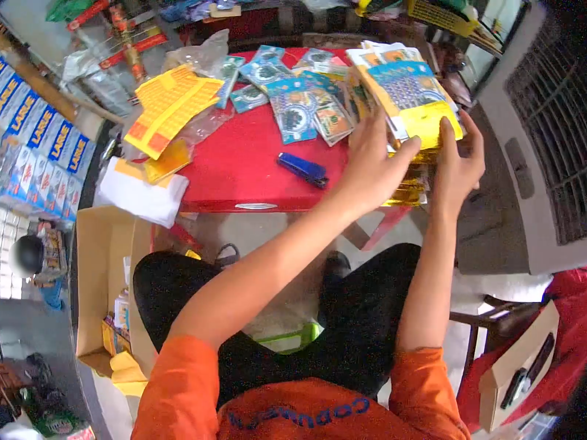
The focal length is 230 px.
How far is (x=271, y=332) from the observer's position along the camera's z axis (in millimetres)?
734

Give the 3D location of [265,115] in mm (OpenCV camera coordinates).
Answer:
(-52, -203, 405)

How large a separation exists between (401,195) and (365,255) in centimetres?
47.4

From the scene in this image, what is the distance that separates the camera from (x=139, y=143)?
33.8 centimetres

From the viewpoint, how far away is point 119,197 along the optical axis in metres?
0.369

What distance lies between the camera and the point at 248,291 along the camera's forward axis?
0.217 m

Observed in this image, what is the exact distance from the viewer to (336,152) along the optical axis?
383 millimetres

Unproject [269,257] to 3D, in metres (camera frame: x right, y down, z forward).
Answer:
(-0.024, 0.038, 0.222)

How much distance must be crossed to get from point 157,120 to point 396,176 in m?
0.420

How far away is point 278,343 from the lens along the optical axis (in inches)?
27.42

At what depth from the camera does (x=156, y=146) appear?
0.334 meters

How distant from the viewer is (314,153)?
38.7 centimetres

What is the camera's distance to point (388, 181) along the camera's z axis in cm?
22.8

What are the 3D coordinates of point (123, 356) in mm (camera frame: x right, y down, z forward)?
(-505, 425, 446)
